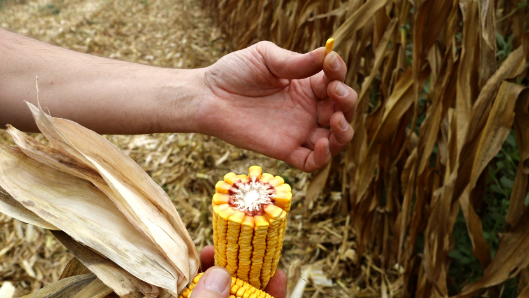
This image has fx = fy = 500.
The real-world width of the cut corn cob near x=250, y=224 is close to 4.6 centimeters.
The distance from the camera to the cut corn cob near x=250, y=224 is 29.8 centimeters.
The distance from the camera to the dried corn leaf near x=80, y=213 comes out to 34.4 centimeters.
